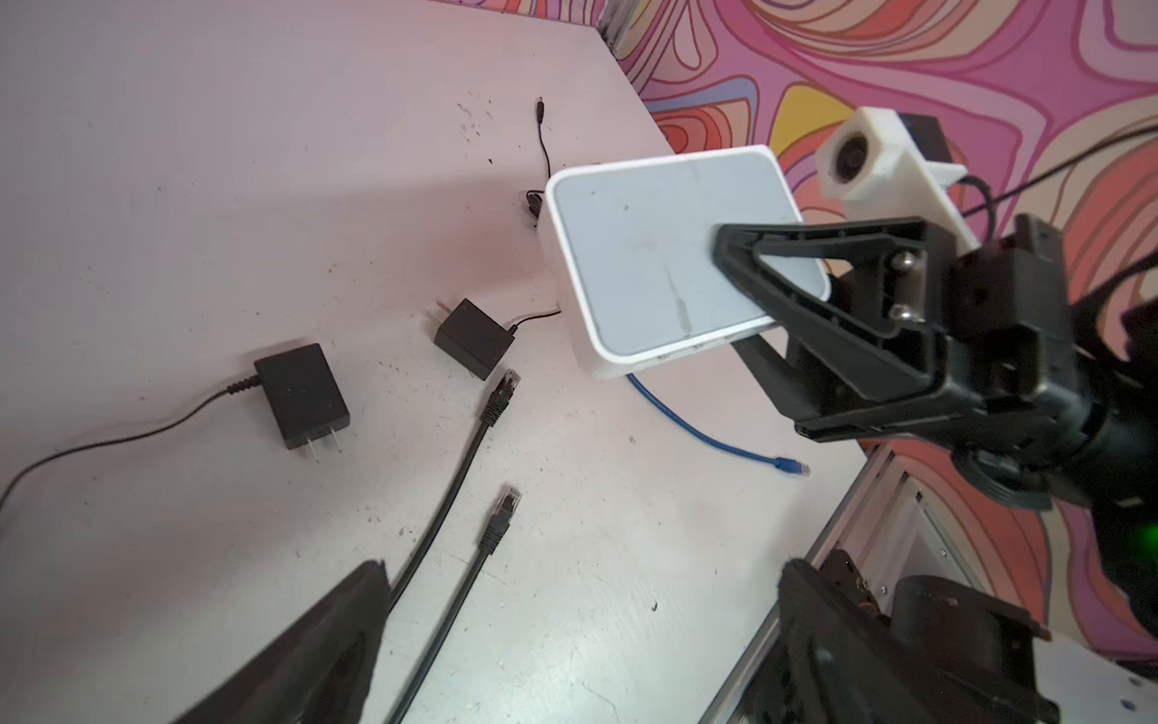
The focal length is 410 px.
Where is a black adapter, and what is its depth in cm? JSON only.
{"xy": [299, 385], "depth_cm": 24.0}
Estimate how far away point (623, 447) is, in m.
0.358
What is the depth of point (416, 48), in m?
0.434
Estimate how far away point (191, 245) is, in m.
0.265
